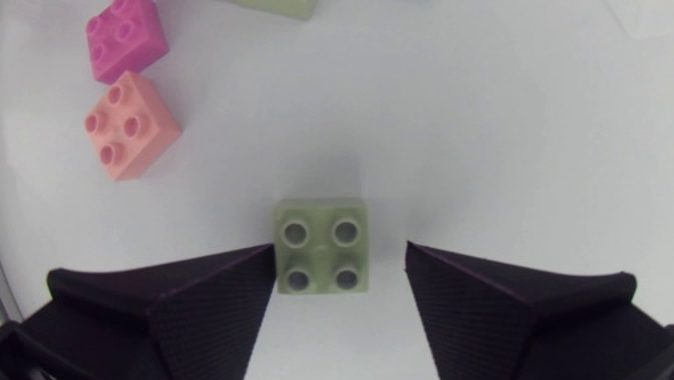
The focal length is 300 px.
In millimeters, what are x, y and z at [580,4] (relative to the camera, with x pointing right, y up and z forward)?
(143, 107, 109)

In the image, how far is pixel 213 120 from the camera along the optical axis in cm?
11.1

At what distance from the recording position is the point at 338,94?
111mm

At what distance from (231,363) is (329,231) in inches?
2.13

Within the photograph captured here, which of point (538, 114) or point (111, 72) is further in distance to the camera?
point (538, 114)

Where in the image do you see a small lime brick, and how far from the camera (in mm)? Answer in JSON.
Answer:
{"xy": [321, 247], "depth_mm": 101}

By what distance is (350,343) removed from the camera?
0.12 metres

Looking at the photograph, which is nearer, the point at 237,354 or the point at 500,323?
the point at 500,323

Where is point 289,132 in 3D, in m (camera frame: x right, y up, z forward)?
(-0.018, 0.022, 0.112)

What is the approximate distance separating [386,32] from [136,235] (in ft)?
0.46

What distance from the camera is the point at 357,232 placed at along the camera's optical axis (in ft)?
0.33

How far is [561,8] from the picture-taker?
10.9 cm

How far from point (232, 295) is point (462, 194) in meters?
0.09

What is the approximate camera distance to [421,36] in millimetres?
110

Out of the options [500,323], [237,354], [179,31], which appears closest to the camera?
[500,323]

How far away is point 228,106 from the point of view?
4.34 inches

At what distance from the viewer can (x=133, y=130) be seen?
9.3 centimetres
